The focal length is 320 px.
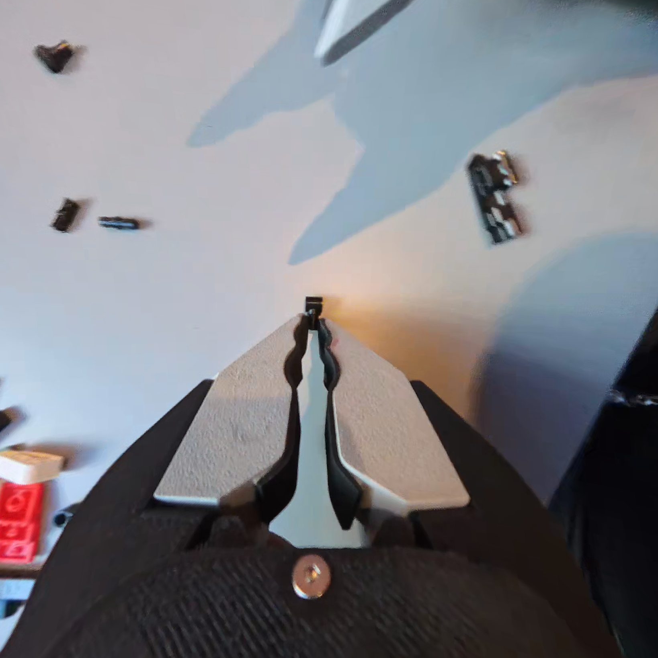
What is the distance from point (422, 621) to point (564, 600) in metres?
0.025

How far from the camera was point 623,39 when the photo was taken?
186mm

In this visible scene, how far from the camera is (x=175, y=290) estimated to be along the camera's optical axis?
0.153m

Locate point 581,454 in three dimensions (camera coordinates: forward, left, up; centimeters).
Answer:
(25.7, -19.6, -9.9)

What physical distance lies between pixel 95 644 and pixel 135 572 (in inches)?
0.42

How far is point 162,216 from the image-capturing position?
157mm

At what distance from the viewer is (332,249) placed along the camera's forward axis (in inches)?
6.34

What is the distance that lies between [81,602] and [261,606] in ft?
0.094

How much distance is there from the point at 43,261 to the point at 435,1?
23.6cm

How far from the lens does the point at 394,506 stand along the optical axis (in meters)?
0.062

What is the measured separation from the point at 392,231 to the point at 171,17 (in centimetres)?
15.6

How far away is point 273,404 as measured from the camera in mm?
85

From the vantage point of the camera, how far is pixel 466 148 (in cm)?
17.2

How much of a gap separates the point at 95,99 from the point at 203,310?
119mm

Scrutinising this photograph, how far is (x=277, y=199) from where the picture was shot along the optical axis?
0.162 metres

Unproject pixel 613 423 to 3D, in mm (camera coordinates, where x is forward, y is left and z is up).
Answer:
(245, -208, -70)

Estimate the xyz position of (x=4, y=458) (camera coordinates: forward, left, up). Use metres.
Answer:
(0.125, 0.136, -0.054)

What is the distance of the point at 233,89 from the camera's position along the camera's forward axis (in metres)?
0.168
